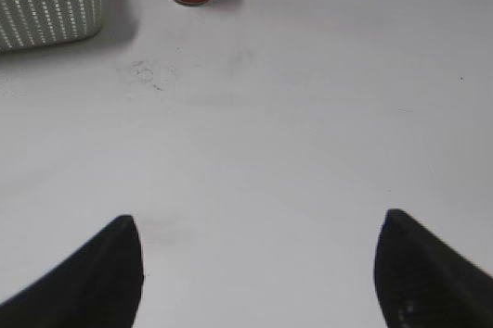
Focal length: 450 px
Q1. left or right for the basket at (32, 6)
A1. left

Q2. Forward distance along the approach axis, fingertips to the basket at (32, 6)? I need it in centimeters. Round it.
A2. 35

